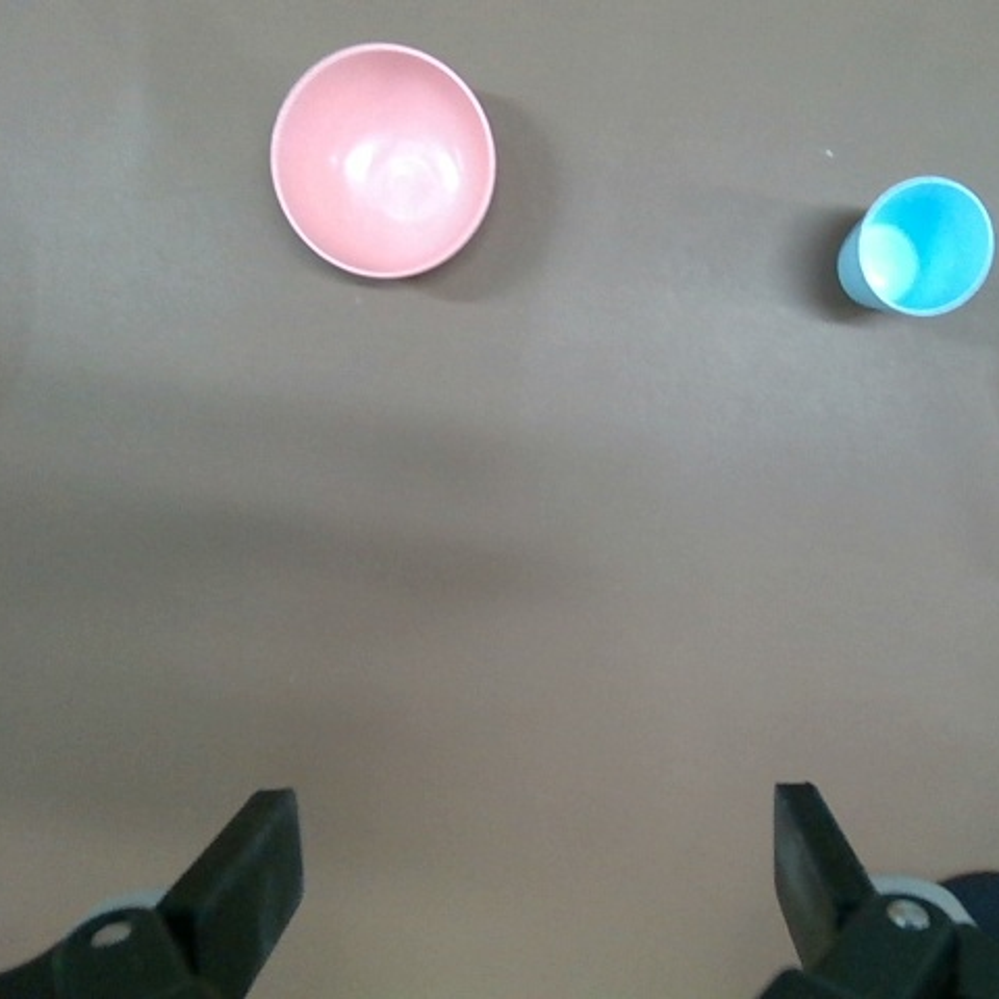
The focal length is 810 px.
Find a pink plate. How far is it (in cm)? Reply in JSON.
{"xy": [383, 155], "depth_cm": 51.7}
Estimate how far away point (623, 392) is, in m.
0.553
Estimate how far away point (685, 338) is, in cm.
54.7
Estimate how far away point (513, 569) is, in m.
0.572
